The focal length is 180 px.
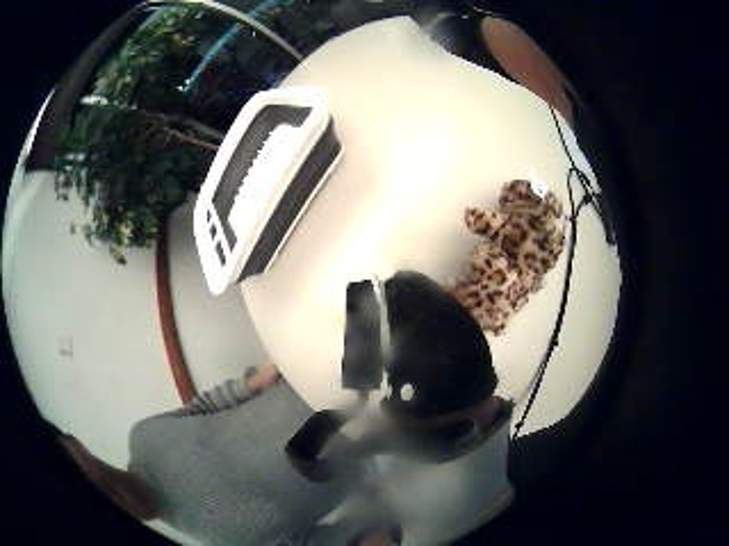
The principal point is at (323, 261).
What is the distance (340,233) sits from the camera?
281mm

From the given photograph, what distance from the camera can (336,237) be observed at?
28.5cm

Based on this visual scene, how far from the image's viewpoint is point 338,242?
0.924 feet

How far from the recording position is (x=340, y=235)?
0.280 m
